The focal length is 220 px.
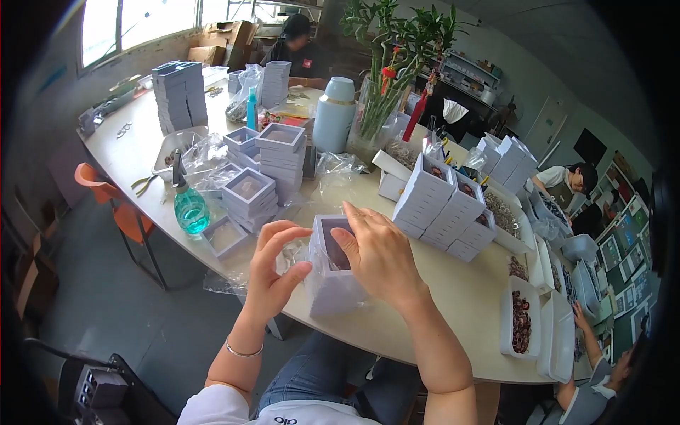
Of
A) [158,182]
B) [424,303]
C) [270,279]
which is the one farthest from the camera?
[158,182]

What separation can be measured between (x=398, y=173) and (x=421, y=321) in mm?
450

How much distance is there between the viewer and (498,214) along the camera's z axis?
0.64m

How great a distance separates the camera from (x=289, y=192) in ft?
1.64

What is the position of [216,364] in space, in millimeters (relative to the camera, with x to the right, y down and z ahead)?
(-188, 234, 261)

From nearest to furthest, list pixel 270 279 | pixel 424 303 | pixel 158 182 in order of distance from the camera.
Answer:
pixel 424 303 → pixel 270 279 → pixel 158 182

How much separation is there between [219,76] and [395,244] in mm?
1509

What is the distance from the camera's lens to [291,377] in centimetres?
47.1

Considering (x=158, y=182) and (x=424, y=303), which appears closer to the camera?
(x=424, y=303)

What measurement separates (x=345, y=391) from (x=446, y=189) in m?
0.59

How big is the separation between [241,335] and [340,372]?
0.42 m

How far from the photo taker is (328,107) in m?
0.62

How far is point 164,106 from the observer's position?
1.804 feet

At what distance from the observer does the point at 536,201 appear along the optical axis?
73.1 centimetres

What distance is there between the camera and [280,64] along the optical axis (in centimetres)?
69.8

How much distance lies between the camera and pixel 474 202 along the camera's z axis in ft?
1.32

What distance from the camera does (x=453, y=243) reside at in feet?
1.72

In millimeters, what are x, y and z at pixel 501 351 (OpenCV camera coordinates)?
(446, 345, 366)

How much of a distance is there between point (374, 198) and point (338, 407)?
573 mm

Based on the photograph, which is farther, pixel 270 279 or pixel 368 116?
pixel 368 116

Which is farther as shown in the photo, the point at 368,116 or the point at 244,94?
the point at 244,94

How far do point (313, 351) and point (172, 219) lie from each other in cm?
53.1

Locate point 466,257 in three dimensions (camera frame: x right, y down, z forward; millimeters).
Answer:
(377, 103, 527)
